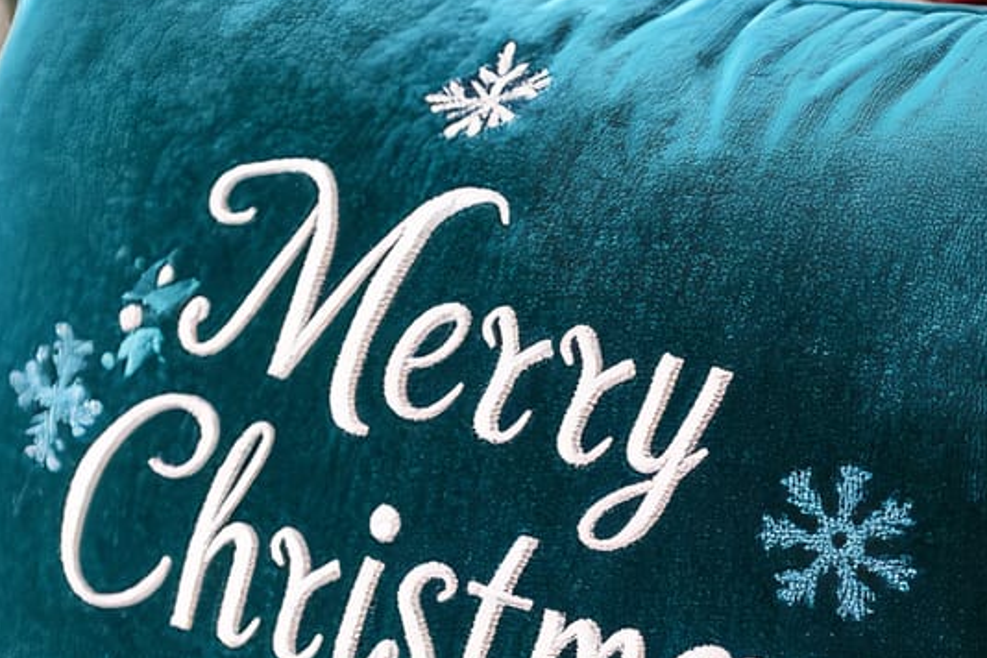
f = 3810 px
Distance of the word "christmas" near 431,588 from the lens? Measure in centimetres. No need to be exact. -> Its depth is about 113 centimetres.
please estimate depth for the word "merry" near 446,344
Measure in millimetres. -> Looks like 1142 millimetres.
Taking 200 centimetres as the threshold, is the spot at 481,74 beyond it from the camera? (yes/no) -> no
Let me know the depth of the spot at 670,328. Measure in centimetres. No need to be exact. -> The spot at 670,328 sits about 111 centimetres away.
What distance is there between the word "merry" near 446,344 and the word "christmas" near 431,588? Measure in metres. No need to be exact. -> I'd say 0.07 metres.
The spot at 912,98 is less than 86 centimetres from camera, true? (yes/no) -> no
